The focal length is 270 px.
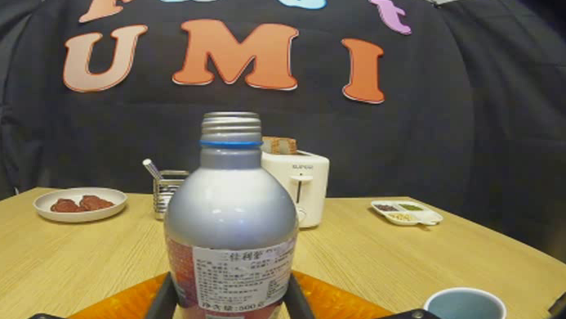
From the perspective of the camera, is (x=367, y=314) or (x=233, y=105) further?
(x=233, y=105)

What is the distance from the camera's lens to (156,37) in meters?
0.70

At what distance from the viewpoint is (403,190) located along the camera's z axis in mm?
859

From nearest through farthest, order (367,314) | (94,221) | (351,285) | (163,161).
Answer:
(367,314)
(351,285)
(94,221)
(163,161)

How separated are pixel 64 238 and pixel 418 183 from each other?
1.01m

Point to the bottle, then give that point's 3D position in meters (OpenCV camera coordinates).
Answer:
(231,237), at (-0.019, 0.034, 0.098)

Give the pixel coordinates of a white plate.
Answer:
[80,204]

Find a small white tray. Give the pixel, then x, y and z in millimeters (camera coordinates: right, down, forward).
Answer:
[406,212], at (300, 132, 580)

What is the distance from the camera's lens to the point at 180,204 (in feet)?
0.34

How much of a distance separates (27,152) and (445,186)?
60.77 inches

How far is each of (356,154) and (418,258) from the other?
499mm

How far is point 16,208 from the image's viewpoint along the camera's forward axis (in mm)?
375

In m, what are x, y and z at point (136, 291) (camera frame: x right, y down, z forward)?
(-0.069, 0.074, 0.101)

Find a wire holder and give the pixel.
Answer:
[168,194]

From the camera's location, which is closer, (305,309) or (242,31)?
(305,309)

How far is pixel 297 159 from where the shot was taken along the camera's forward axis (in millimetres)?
473

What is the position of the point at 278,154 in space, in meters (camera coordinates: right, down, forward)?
(-0.009, -0.012, 0.533)

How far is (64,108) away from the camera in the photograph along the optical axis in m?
0.67

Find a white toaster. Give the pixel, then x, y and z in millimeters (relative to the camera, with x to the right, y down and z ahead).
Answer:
[304,184], at (38, 49, 468)

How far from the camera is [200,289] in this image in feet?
0.33

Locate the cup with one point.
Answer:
(465, 310)

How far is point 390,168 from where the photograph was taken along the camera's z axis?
845mm

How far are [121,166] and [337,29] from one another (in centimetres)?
87.5
